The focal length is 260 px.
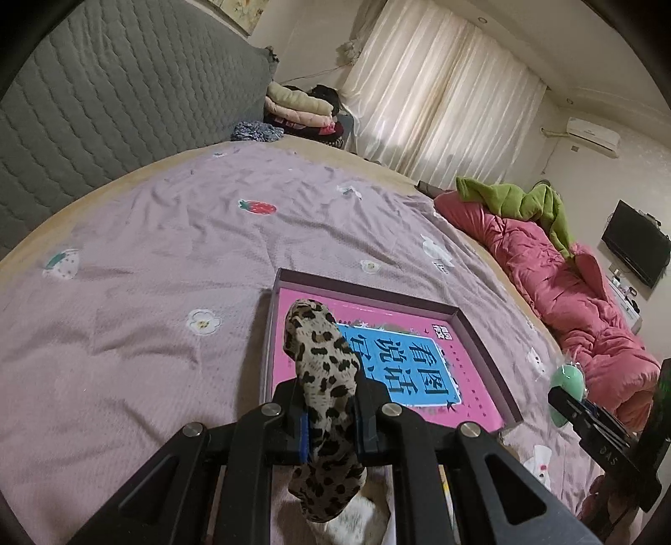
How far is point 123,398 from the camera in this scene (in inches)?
5.39

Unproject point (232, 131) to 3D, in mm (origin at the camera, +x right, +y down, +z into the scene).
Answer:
(-479, -774, 982)

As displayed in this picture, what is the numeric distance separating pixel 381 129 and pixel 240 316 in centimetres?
269.8

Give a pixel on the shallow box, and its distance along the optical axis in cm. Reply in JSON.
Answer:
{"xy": [447, 363], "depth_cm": 32.0}

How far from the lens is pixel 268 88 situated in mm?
1266

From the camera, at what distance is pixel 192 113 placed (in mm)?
605

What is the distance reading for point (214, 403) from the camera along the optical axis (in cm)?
18.4

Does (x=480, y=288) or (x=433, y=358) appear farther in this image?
(x=480, y=288)

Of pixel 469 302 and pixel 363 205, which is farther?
pixel 363 205

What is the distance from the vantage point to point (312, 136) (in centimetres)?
152.6

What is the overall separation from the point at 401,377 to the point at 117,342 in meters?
0.300

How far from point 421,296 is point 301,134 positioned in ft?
5.151

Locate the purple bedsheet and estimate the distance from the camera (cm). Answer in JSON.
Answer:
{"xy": [147, 294], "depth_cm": 22.5}

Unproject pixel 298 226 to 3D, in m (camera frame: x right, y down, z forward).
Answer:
(-0.063, -0.124, 0.463)

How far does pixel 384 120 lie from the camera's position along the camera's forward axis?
7.152 ft

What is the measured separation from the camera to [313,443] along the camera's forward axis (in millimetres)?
75

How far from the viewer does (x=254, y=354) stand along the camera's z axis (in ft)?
0.787

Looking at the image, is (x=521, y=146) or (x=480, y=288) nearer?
(x=480, y=288)

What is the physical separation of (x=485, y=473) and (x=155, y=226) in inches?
16.77
